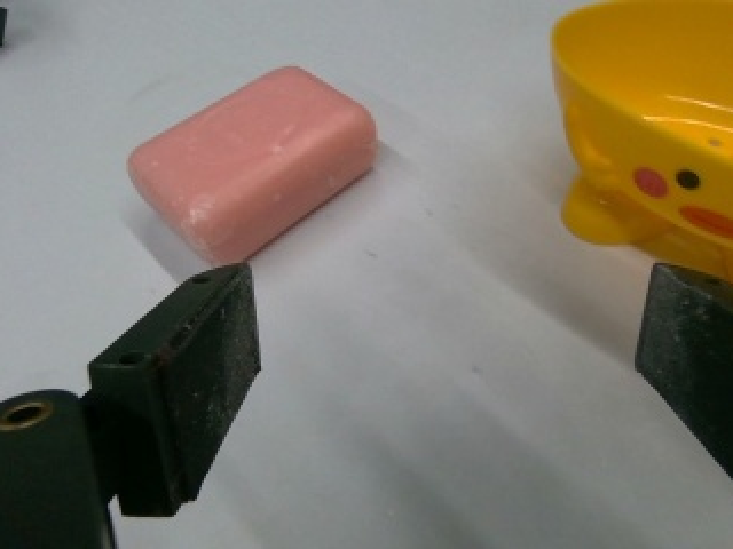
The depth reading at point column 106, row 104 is 24.7 centimetres.
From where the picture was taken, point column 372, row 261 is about 17.1 centimetres away.
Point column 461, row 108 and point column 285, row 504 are 16.8 centimetres apart.
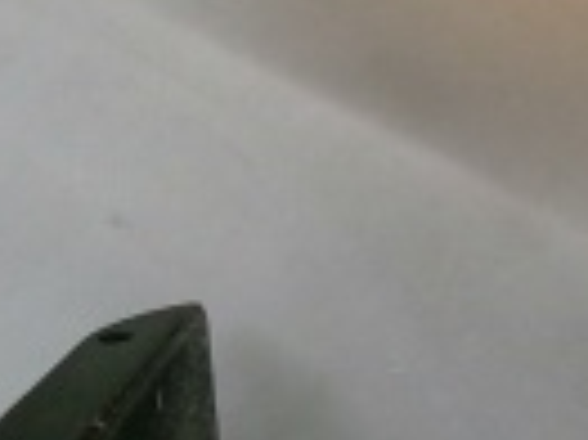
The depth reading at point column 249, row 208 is 12.5 centimetres.
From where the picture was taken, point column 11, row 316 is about 12.1 centimetres away.
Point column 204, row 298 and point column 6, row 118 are 4.0 centimetres apart.
